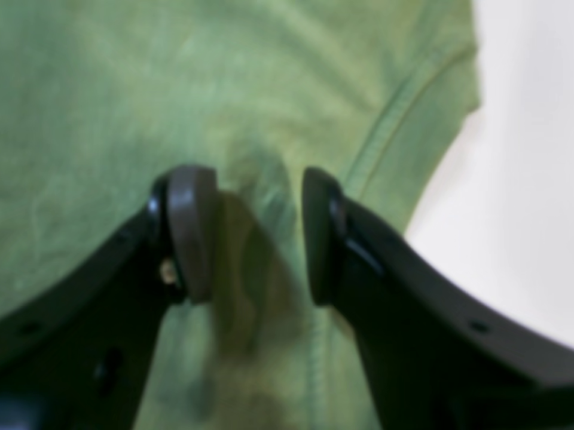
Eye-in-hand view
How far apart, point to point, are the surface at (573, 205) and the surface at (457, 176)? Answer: 4.8 centimetres
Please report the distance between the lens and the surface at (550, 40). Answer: 14.0 centimetres
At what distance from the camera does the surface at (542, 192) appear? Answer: 13.6 centimetres
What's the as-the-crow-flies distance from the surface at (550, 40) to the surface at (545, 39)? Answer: 0.2 centimetres
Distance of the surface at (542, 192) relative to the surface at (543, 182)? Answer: 0.4 centimetres
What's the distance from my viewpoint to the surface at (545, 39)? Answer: 14.0 centimetres
